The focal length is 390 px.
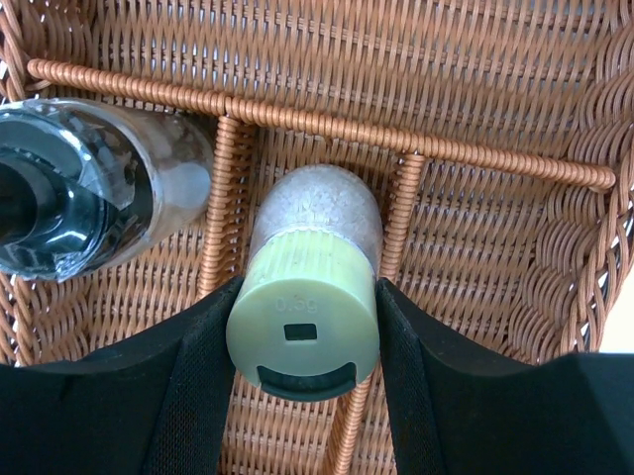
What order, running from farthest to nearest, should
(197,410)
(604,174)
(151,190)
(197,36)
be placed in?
(197,36) > (604,174) > (151,190) > (197,410)

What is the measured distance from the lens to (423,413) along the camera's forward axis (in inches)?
3.19

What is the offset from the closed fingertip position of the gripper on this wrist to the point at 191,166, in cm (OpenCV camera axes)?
(-5.6, -5.0, 3.0)

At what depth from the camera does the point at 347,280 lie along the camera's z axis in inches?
4.21

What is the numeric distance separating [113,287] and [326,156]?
0.157 meters

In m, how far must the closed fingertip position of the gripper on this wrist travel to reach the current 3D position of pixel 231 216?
0.063

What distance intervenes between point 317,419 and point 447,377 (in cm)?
22.3

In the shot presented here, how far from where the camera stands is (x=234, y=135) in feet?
0.561

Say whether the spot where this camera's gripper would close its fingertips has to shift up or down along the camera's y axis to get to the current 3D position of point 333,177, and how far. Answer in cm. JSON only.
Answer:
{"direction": "up", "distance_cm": 4.3}

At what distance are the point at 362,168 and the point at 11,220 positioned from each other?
0.161 metres

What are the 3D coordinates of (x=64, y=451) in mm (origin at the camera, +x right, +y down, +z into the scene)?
(-37, 31, 55)

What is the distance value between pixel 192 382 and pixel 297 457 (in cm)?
21.4

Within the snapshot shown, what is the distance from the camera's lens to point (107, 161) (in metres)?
0.120

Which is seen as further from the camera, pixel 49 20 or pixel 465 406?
pixel 49 20

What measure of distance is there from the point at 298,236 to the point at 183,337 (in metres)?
0.046

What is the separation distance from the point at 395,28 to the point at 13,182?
0.179 metres

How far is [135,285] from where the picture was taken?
0.805 feet

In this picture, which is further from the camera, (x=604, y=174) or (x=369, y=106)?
(x=369, y=106)

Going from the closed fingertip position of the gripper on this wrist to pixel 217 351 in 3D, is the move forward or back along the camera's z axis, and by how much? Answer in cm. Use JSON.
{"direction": "back", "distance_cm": 3.4}

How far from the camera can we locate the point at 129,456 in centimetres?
7.0

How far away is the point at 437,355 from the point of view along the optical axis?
75 millimetres

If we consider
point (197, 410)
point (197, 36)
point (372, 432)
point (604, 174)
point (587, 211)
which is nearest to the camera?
point (197, 410)

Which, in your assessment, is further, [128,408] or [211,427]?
[211,427]

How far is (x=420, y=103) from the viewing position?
0.210 metres

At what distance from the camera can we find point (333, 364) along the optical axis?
109 millimetres

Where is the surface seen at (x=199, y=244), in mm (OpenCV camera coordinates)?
(-77, 6, 236)

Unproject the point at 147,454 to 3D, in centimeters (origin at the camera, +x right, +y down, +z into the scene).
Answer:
(-3.4, 4.2, 7.4)
